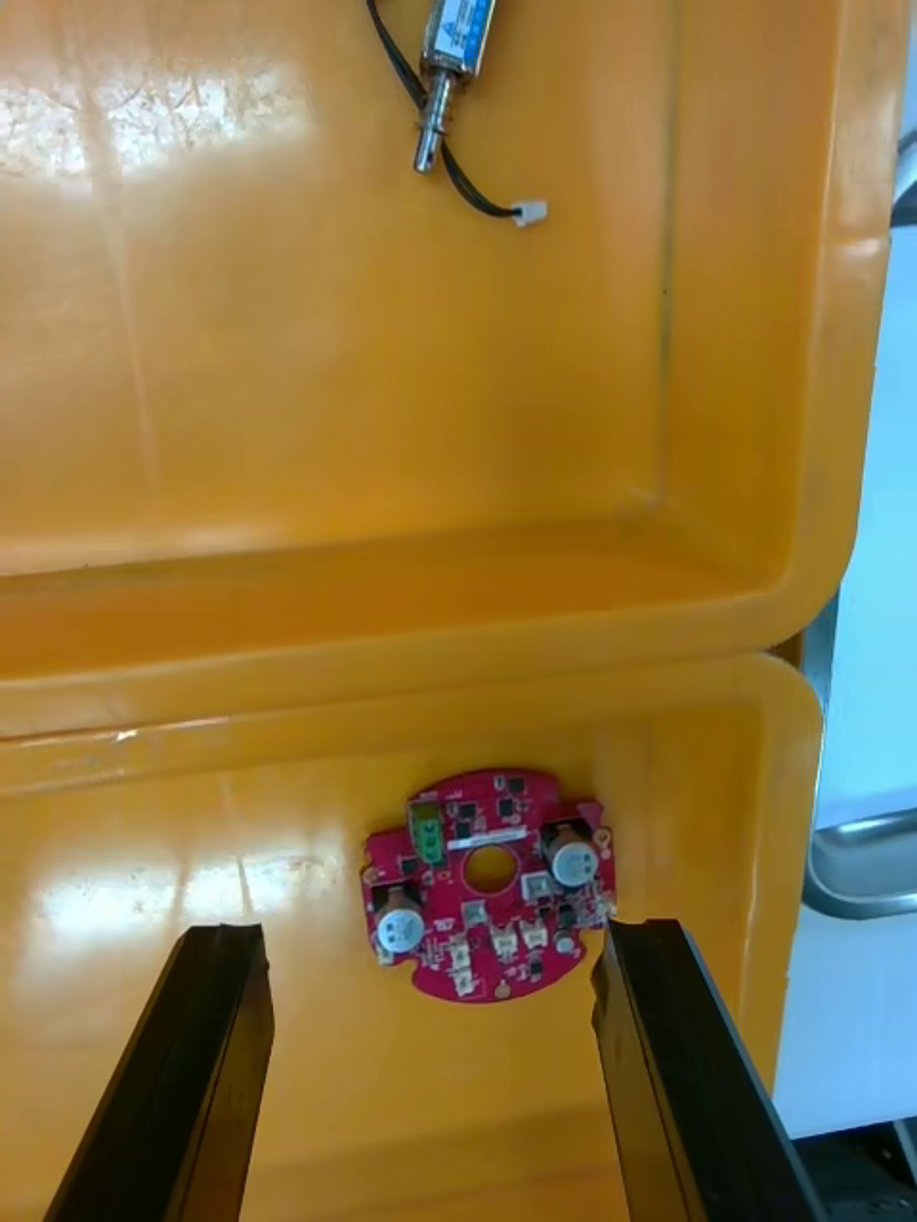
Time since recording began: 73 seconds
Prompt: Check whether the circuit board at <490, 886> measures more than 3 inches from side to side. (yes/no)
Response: Yes.

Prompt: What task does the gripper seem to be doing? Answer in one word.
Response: Picking

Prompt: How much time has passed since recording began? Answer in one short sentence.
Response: 73 seconds have passed since recording began.

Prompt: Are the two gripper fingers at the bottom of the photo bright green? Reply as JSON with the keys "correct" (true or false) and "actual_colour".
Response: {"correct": false, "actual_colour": "black"}

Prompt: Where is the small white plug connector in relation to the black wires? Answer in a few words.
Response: At the end of the wires

